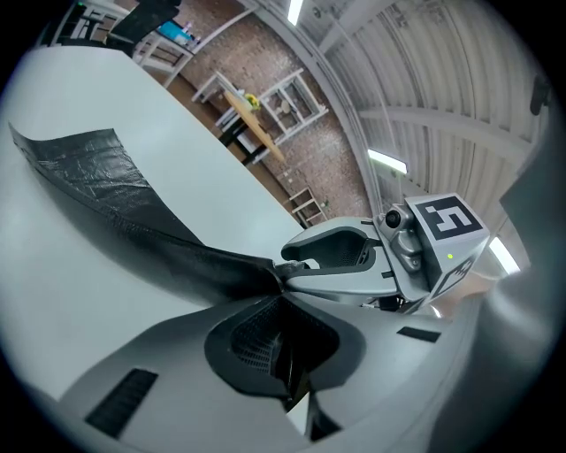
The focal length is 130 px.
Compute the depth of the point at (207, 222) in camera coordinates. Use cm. 15.0 cm.
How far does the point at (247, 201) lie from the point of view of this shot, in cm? 25.4 cm.
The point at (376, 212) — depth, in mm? 4852 mm.
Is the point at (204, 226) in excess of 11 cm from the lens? Yes.
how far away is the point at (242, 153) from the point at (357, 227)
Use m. 3.091 m.
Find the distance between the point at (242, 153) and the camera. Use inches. 105.1 in.
